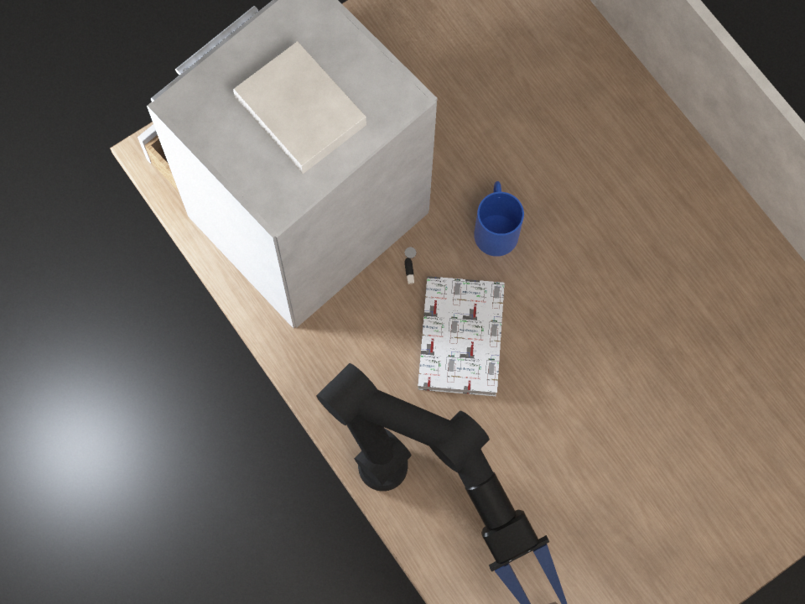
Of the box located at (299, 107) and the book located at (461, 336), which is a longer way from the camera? book
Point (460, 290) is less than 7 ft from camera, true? No.
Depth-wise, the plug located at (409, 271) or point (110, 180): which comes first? plug located at (409, 271)
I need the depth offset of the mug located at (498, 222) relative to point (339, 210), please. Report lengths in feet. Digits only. 1.3
